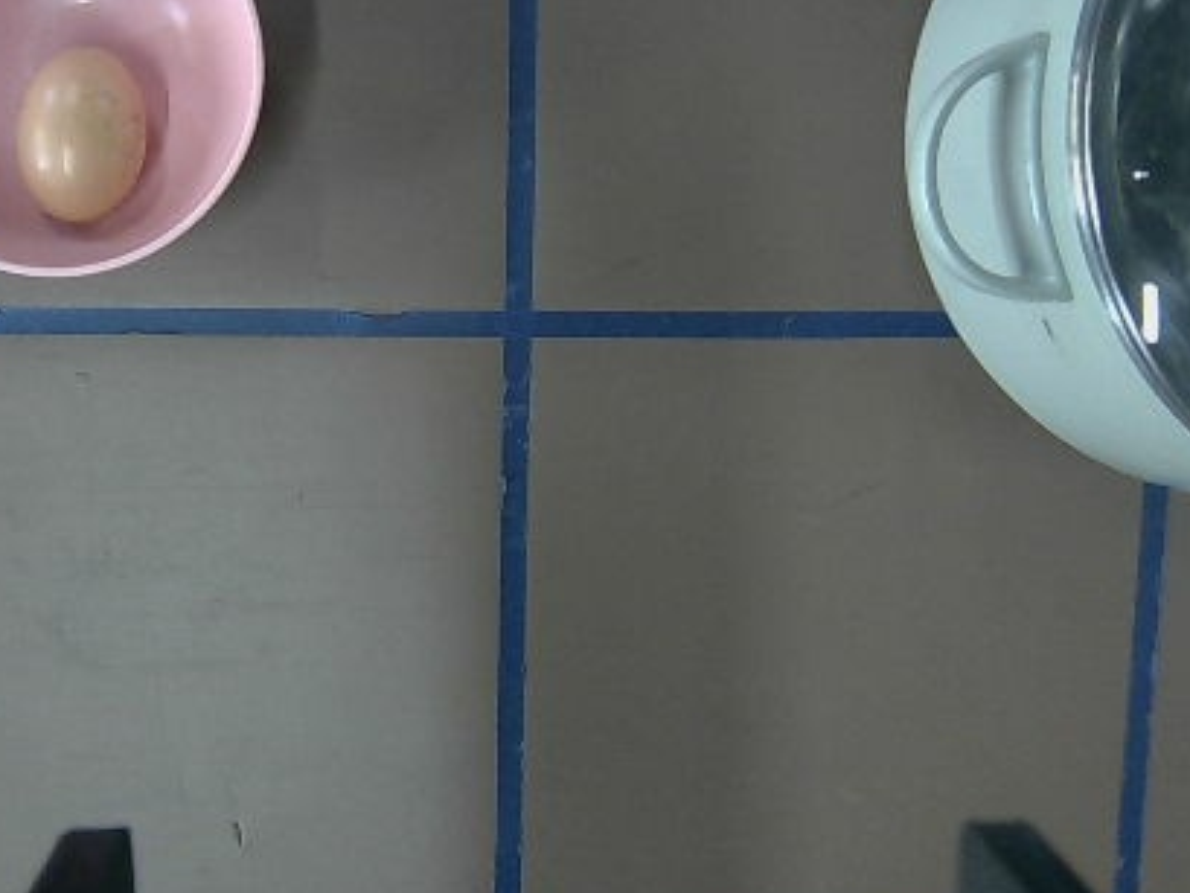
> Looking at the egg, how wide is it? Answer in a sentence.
The breadth of the egg is about 4.2 centimeters.
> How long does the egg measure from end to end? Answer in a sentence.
The physical length of the egg comes to roughly 6.0 centimeters.
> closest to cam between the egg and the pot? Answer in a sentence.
Between the egg and the pot, the one closer to the camera is the pot.
